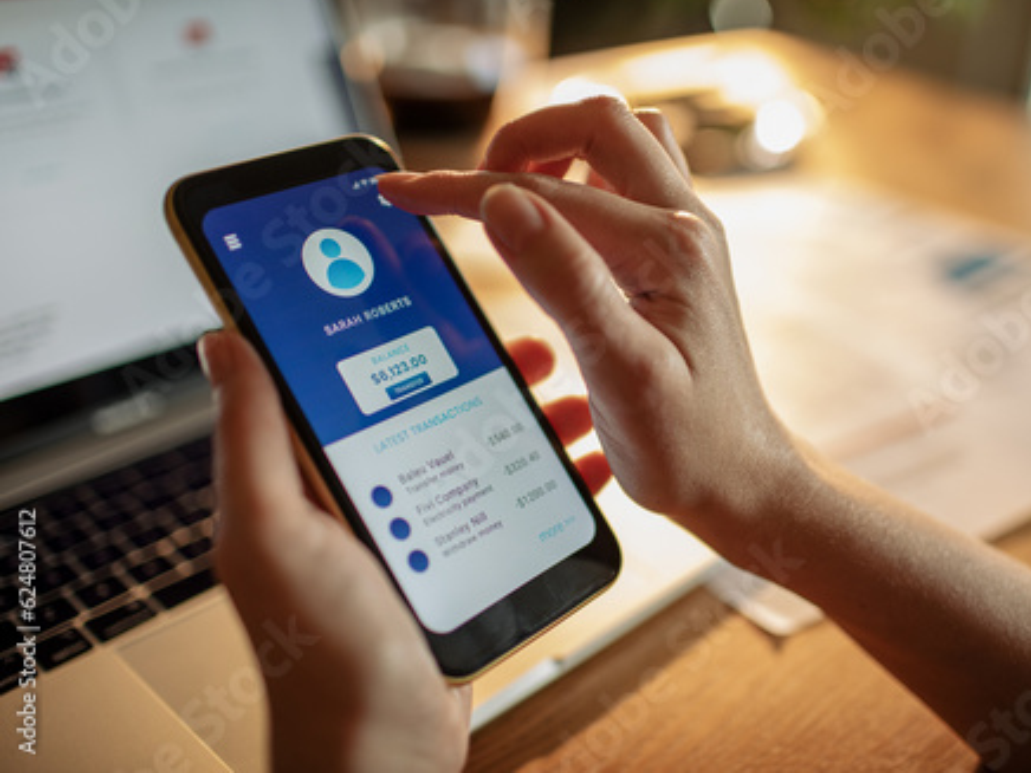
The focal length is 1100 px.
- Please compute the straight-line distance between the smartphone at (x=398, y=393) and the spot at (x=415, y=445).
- about 1.4 centimetres
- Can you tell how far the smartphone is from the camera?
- about 28.3 centimetres
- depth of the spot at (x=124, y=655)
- about 29.1 centimetres
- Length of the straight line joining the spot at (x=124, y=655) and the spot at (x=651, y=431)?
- about 15.4 centimetres
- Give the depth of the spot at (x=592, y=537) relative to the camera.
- about 29.1 centimetres
